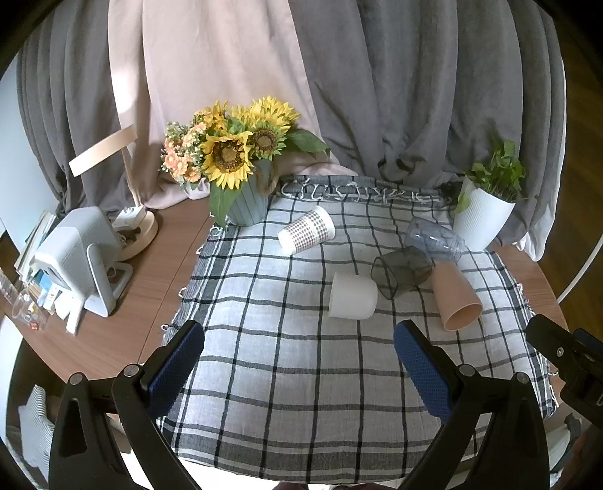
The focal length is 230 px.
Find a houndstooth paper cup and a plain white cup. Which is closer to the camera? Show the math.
Houndstooth paper cup: at (315, 227), depth ≈ 42.3 cm
Plain white cup: at (352, 300), depth ≈ 30.8 cm
Compare the depths: 30.8 < 42.3
Answer: plain white cup
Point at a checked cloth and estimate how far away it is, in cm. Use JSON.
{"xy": [292, 393], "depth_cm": 26.8}
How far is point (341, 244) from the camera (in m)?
0.467
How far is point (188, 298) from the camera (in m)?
0.377
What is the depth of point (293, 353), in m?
0.310
